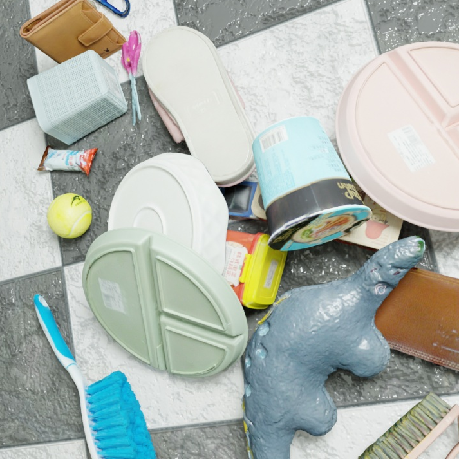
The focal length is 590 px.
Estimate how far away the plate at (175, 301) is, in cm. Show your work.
Edge pixels: (95, 240), (231, 364)
Physical size across the view: about 22.6 cm
Apparent size = sqrt((231 - 95)^2 + (364 - 240)^2) = 184 px
Distance = focal length * physical size / apparent size = 590 * 22.6 / 184 = 72.5 cm
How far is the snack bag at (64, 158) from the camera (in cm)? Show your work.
Edge pixels: (42, 157), (92, 161)
Physical size across the view: about 7.7 cm
Apparent size = sqrt((92 - 42)^2 + (161 - 157)^2) = 50 px
Distance = focal length * physical size / apparent size = 590 * 7.7 / 50 = 90.9 cm
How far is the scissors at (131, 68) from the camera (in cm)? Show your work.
Edge pixels: (131, 31), (132, 124)
Physical size across the view: about 13.7 cm
Apparent size = sqrt((132 - 131)^2 + (124 - 31)^2) = 93 px
Distance = focal length * physical size / apparent size = 590 * 13.7 / 93 = 86.9 cm
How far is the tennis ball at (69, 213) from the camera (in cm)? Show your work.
Edge pixels: (46, 216), (92, 216)
Physical size across the view: about 6.7 cm
Apparent size = 92 - 46 = 46 px
Distance = focal length * physical size / apparent size = 590 * 6.7 / 46 = 85.9 cm
